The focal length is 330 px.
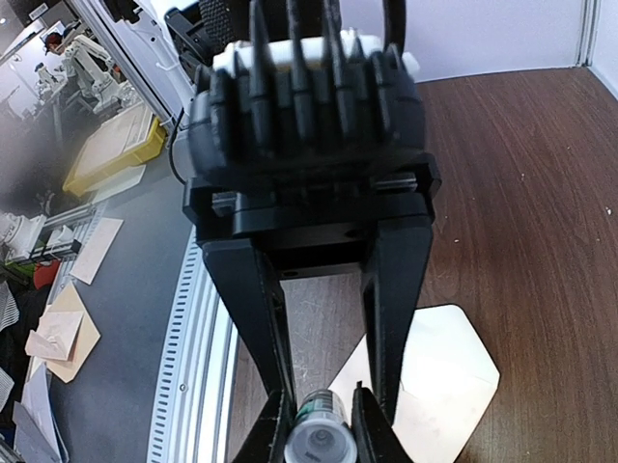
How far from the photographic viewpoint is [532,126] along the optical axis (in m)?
0.440

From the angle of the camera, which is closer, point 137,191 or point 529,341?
point 529,341

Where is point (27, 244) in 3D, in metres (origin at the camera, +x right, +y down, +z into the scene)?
(-0.852, 0.045, 0.715)

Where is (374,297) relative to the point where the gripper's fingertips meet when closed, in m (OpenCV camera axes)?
(0.020, -0.030, 0.023)

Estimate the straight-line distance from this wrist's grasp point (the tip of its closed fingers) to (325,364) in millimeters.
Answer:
282

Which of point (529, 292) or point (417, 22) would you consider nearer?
point (529, 292)

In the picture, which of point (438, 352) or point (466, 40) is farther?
point (466, 40)

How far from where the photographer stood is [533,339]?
289mm

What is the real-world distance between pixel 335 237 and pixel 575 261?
0.369 m

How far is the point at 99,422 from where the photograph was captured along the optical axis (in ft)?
1.266

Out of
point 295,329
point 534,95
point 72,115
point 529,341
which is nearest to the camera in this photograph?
point 529,341

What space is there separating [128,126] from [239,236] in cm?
84.0

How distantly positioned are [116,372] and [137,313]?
110 millimetres

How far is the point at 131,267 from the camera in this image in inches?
21.70

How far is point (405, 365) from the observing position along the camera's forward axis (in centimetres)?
32.3

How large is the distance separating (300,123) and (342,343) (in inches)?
14.07

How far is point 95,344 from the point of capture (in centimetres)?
47.6

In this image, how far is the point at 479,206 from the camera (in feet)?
1.309

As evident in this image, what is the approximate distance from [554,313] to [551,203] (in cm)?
15.7

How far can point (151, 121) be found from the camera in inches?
28.40

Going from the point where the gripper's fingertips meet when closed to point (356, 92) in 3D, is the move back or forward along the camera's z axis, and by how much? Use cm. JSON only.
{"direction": "back", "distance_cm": 5.4}

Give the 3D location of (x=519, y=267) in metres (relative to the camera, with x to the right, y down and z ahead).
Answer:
(0.246, 0.046, 0.338)

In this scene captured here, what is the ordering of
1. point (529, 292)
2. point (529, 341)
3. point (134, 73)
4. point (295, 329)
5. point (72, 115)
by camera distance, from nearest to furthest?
point (529, 341)
point (529, 292)
point (295, 329)
point (134, 73)
point (72, 115)

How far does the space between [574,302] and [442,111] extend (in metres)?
0.378

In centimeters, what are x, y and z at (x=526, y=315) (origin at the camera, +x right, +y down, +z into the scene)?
(23.9, 9.7, 30.6)

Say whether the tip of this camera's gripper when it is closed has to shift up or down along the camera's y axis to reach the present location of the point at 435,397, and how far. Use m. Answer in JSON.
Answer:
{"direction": "down", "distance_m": 0.121}

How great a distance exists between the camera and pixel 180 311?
1.507ft
